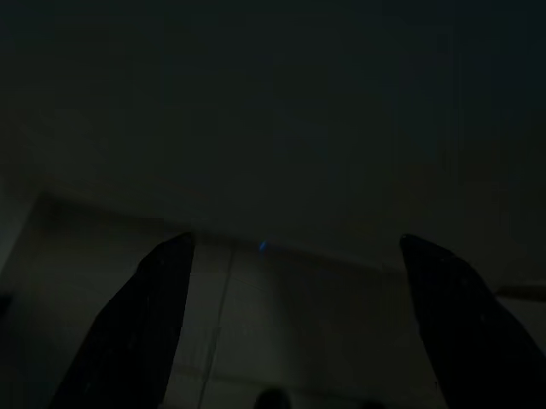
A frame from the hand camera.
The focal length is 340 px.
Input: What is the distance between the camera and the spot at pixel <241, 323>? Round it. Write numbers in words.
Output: seventy centimetres
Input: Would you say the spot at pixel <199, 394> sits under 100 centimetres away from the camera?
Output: yep
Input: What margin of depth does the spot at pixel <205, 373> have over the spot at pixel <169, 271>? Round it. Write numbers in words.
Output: fifty-four centimetres
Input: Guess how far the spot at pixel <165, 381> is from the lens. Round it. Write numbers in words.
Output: eight centimetres
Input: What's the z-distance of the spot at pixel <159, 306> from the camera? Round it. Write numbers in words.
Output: eight centimetres
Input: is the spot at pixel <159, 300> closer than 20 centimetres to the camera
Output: yep
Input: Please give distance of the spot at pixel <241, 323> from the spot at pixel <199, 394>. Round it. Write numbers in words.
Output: fifteen centimetres
